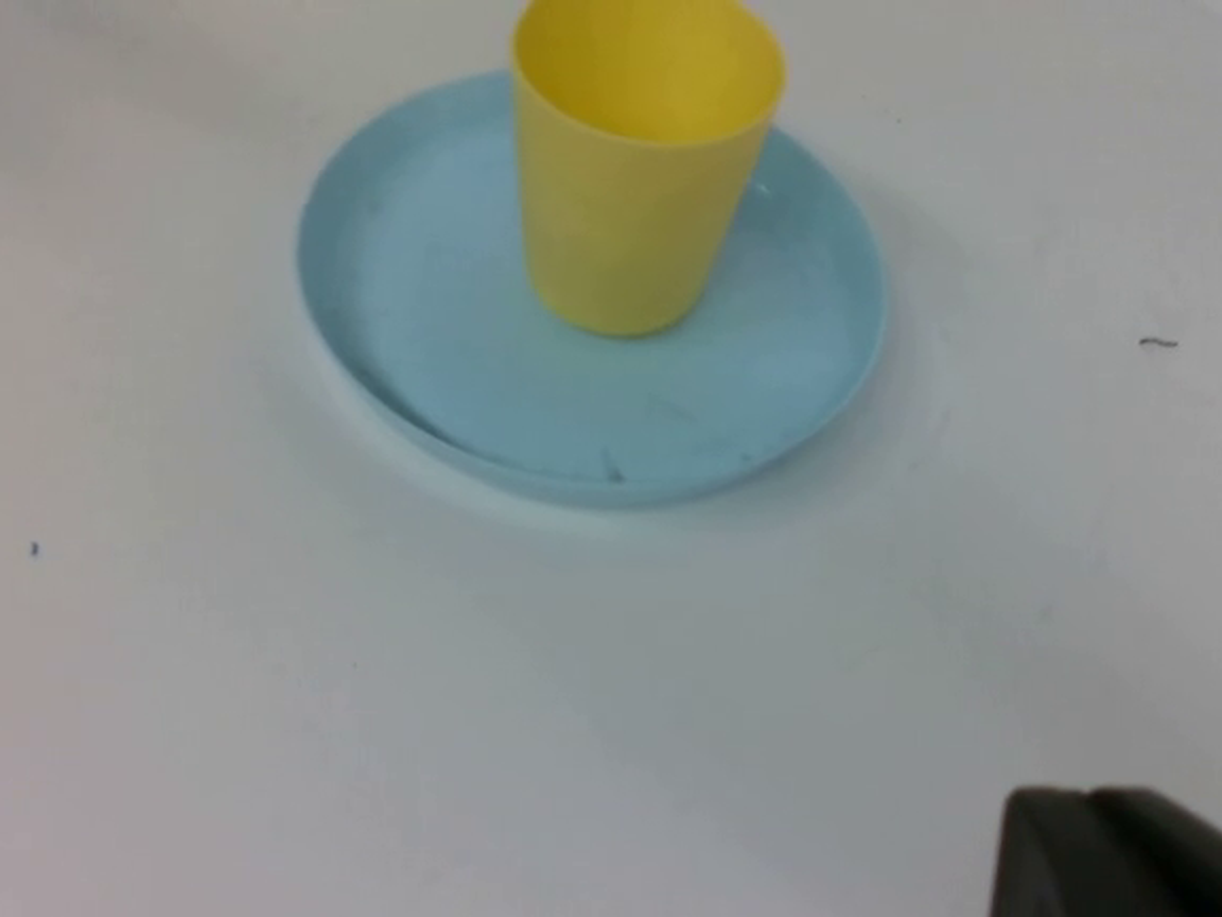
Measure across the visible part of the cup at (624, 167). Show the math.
Real span ≈ 6.5 cm
Edge pixels: (520, 167), (752, 167)
Apparent span = 752 - 520 = 232 px
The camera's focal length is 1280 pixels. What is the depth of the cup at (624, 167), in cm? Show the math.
Depth = focal length * real span / apparent span = 1280 * 6.5 / 232 = 35.9 cm
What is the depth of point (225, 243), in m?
0.405
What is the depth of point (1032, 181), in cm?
44.6
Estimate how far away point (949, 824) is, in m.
0.319
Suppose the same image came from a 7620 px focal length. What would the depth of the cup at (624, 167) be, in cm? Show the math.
Depth = focal length * real span / apparent span = 7620 * 6.5 / 232 = 213.5 cm
